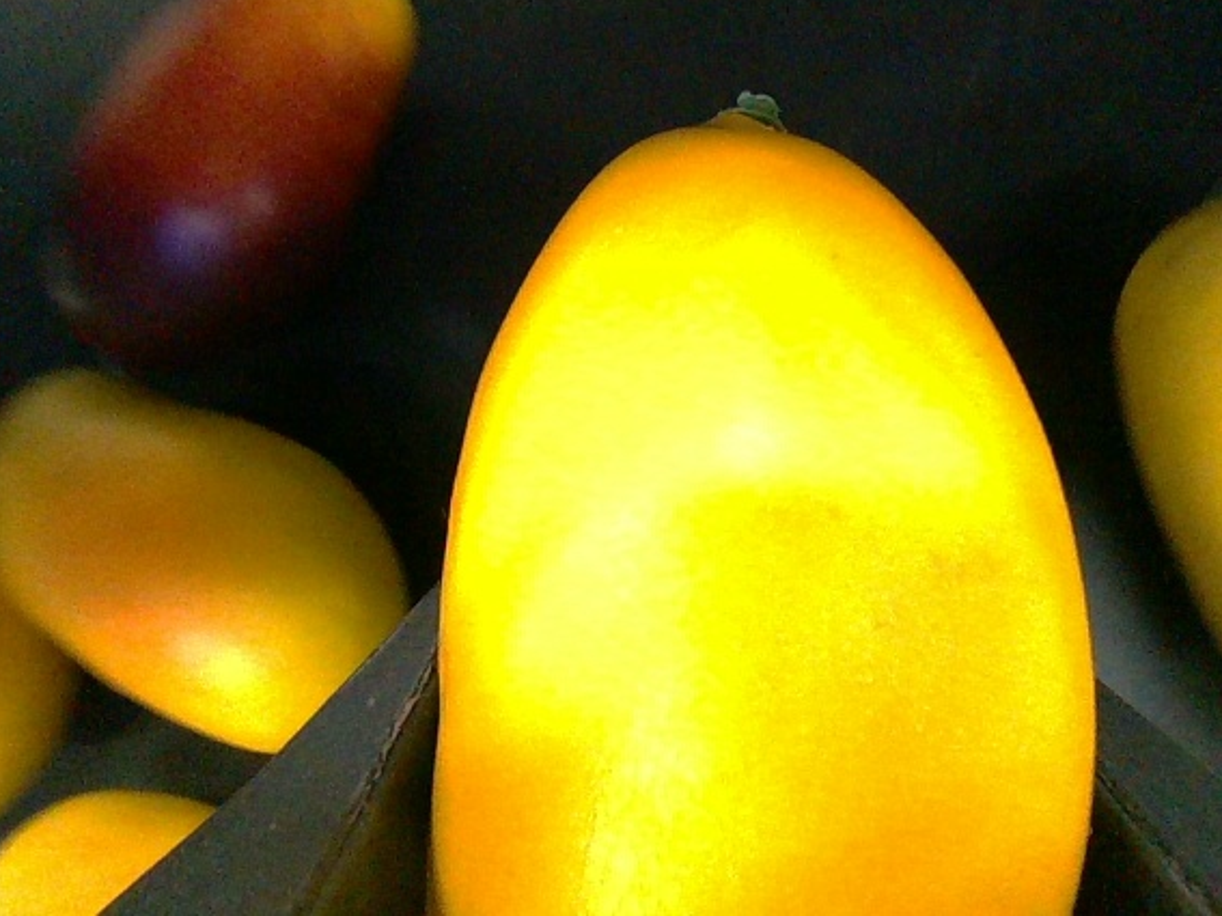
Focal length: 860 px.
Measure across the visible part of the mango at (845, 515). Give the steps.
Real size ≈ 5.0 cm
Endpoints: (451, 515), (1067, 515)
Size in pixels = 1067 − 451 = 616 px
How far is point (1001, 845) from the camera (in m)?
0.060
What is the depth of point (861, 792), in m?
0.060
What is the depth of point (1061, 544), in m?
0.068
